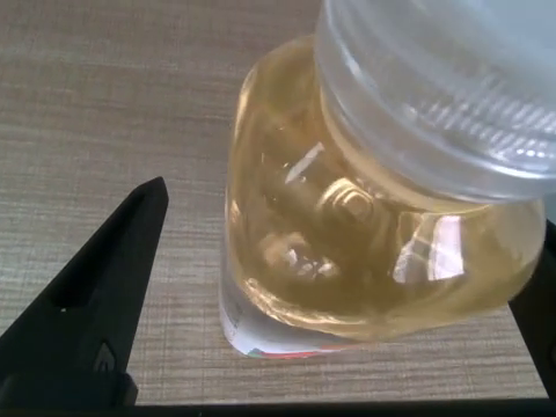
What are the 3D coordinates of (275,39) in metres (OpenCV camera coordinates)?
(-0.002, -0.124, 0.277)

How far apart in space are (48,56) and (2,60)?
2.4cm

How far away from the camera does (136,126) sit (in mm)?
227

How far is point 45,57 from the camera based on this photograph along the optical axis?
0.769 feet

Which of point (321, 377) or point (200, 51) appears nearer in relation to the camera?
point (321, 377)

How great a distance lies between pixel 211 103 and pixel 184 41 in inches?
2.17

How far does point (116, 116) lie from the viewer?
22.8 cm

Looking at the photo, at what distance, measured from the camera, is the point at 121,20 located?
0.845 feet

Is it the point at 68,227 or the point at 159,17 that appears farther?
the point at 159,17

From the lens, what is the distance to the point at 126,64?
0.24m

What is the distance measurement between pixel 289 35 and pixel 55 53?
0.16 m

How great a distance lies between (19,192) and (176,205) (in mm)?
80

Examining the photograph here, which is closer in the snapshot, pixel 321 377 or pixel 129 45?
pixel 321 377

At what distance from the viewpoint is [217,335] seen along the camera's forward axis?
0.19 metres

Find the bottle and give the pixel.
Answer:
[379, 266]

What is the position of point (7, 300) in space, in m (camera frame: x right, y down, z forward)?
(-0.126, 0.043, 0.178)

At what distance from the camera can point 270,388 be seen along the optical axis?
0.18 meters

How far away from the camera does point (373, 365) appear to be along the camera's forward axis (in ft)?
0.65
